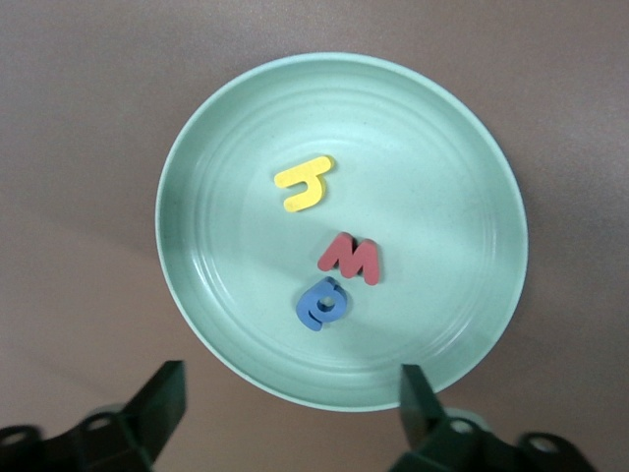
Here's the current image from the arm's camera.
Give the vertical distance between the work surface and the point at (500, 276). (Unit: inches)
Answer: 0.8 inches
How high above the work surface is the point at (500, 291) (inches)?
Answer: 0.9 inches
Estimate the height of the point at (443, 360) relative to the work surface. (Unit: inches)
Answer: 0.8 inches
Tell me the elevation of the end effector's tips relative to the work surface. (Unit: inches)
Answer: 3.3 inches
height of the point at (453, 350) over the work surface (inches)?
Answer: 0.8 inches
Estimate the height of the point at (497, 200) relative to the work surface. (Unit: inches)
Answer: 0.8 inches
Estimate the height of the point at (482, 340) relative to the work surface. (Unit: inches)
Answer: 1.0 inches
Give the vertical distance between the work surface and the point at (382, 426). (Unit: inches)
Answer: 0.0 inches
